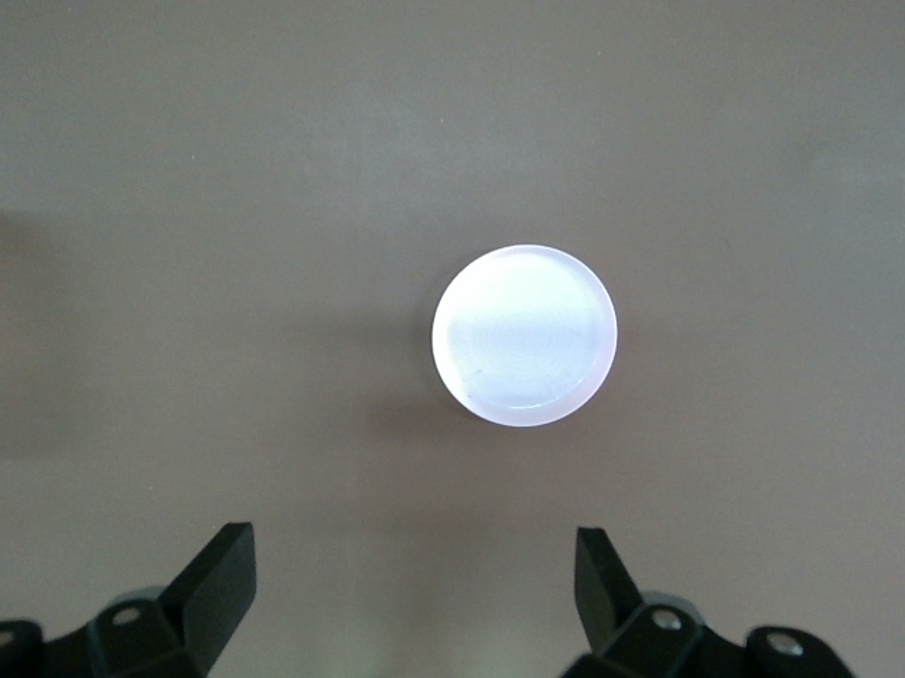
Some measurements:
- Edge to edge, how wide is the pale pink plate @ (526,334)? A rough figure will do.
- I'd say 188 mm.
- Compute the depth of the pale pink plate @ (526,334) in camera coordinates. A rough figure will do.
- Approximately 561 mm.
